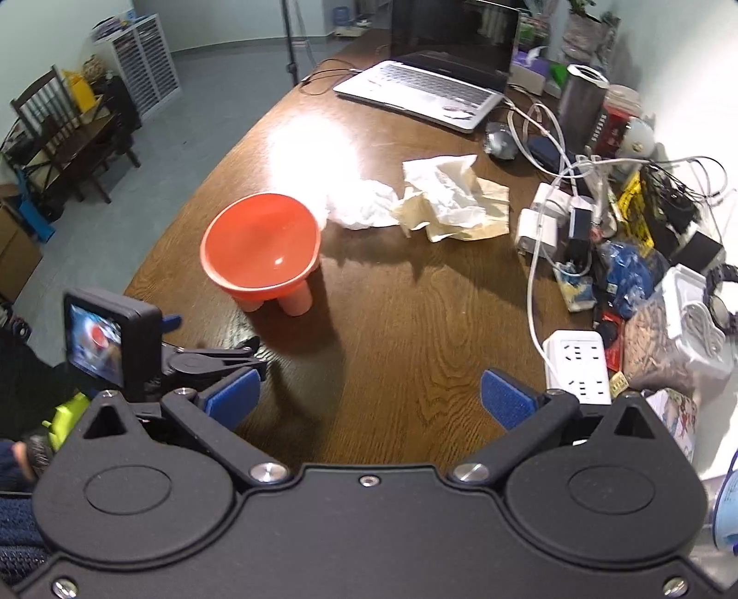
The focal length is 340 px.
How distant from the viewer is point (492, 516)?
4.4cm

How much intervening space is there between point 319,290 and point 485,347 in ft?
0.623

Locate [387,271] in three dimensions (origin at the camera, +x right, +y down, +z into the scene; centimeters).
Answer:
(2.4, -2.7, 40.0)

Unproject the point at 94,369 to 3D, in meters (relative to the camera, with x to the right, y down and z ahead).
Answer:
(-0.154, 0.042, 0.149)

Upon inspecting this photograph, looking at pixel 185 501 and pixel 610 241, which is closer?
pixel 185 501

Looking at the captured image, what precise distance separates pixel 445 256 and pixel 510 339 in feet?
0.420

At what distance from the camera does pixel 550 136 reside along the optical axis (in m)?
0.516

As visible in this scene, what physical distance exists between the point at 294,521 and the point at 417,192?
1.407 feet

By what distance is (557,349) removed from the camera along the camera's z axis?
0.296 meters

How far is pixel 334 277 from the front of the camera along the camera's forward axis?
0.400m

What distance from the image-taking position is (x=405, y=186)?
49.4cm

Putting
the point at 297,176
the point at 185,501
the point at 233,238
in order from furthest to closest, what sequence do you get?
the point at 297,176 > the point at 233,238 > the point at 185,501

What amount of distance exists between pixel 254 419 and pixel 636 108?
0.793 m

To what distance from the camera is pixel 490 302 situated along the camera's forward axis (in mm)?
365

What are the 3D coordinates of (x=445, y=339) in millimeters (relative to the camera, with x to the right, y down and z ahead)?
(79, 44, 342)

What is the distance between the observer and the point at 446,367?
12.78 inches

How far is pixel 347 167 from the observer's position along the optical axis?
0.533m

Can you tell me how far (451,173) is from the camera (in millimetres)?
456

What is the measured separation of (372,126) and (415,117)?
0.093m

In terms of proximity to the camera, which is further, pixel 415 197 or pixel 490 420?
pixel 415 197

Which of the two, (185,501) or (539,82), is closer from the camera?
(185,501)

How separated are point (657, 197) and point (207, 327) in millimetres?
576

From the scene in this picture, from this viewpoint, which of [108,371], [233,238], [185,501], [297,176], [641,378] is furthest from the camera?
[297,176]
